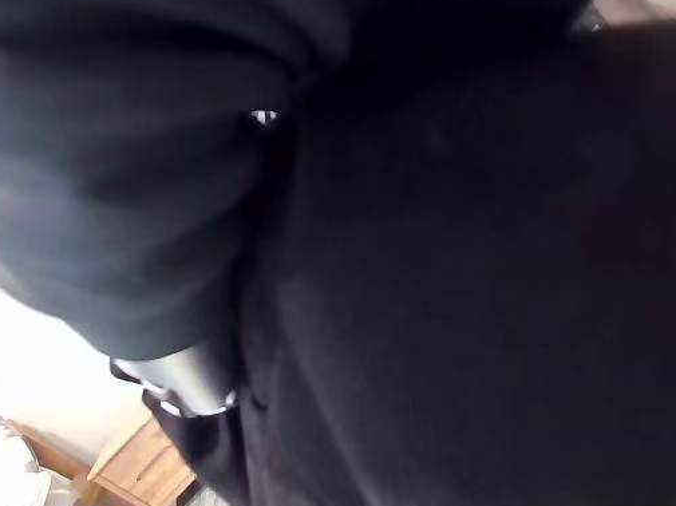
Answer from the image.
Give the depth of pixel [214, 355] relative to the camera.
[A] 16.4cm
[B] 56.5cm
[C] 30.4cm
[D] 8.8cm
D
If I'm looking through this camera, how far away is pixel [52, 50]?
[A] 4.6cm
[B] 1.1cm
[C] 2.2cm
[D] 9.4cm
A
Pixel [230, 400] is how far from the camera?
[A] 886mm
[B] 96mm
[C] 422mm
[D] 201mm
B
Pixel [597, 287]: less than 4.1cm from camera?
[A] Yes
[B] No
B
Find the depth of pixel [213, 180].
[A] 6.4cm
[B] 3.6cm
A
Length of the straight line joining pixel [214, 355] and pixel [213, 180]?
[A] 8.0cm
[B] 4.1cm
B
